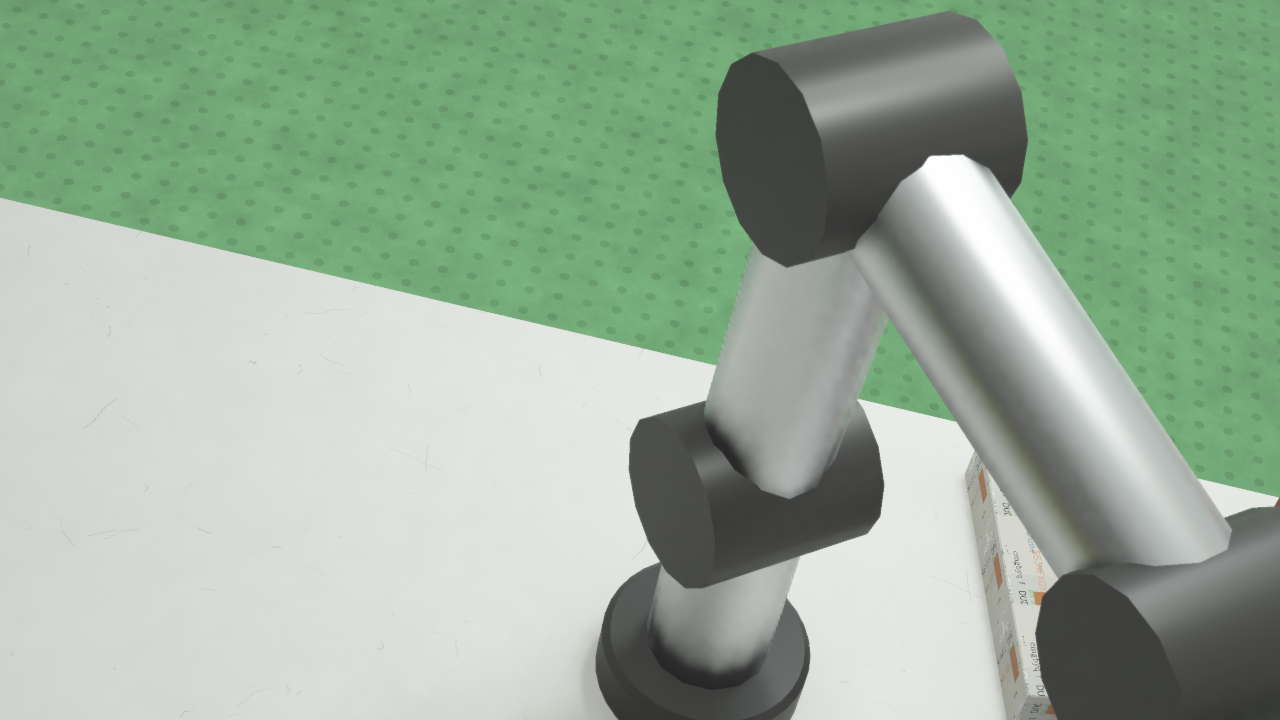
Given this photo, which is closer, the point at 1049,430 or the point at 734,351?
the point at 1049,430

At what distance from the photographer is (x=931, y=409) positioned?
7.879 feet

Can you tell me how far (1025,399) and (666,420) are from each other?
23.6cm

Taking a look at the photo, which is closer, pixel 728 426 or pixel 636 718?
pixel 728 426

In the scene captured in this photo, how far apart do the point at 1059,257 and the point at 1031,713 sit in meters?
1.560

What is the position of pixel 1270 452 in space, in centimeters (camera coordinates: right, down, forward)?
(74.4, 10.9, 243.4)

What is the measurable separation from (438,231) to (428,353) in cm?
123.2

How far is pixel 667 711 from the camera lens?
1.073 meters

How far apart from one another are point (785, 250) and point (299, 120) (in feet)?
6.033

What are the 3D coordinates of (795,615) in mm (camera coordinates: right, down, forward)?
(85, 140, 1127)

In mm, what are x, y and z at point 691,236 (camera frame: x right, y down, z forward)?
(63, -152, 2542)

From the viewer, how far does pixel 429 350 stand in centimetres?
126.8

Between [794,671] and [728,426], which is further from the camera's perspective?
[794,671]

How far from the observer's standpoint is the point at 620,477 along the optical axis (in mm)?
1222

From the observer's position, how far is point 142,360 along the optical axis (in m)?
1.229

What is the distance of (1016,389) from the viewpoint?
2.575 ft

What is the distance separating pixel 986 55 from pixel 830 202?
94 mm

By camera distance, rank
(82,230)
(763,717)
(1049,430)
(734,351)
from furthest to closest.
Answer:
(82,230) > (763,717) > (734,351) > (1049,430)

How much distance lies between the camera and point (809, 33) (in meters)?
2.856

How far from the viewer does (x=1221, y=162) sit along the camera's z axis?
2.794m

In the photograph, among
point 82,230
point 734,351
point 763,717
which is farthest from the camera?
point 82,230

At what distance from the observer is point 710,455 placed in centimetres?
95.9

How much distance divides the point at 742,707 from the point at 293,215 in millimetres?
1505
